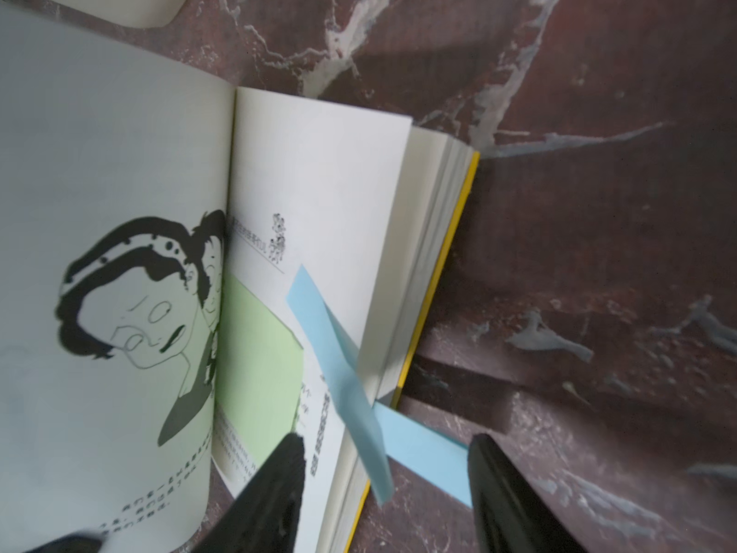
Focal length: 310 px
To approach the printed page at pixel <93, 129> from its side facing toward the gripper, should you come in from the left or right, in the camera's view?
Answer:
Right
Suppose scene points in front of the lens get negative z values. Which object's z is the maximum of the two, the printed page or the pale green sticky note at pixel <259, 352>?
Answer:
The printed page
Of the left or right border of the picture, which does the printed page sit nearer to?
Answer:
Left
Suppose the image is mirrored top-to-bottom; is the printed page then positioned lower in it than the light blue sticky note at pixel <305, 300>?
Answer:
Yes
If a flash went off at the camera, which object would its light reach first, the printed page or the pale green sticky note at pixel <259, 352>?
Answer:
The printed page
